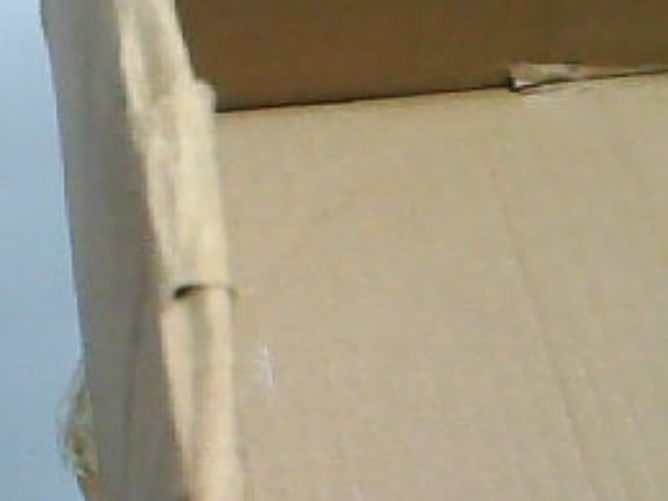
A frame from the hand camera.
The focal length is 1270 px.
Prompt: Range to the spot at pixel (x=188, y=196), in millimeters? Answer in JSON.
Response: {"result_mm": 100}

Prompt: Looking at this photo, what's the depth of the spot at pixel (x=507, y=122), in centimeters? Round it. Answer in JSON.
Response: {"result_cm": 37}

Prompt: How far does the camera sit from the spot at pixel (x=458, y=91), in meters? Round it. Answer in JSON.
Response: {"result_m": 0.37}

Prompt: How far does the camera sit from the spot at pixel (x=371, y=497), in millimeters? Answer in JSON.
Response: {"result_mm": 309}

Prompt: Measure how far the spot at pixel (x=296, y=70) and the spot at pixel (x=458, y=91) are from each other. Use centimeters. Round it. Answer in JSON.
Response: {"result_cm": 5}

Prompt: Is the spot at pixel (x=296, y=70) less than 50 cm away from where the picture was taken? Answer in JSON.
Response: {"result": true}

